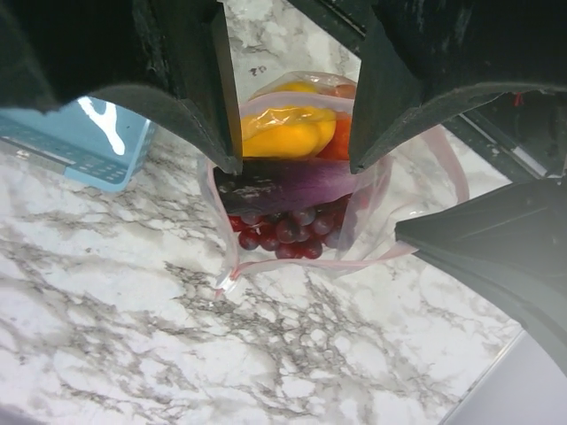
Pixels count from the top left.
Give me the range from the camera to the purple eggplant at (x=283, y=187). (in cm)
25.5 cm from the camera.
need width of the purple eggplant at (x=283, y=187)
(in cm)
It's about 3.8 cm across.
